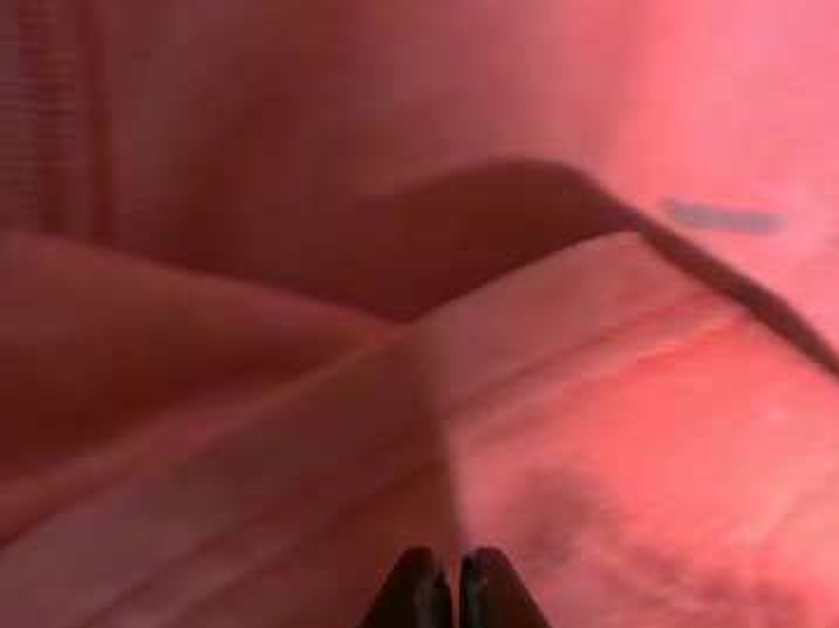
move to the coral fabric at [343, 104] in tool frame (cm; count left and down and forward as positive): [2, -5, 4]
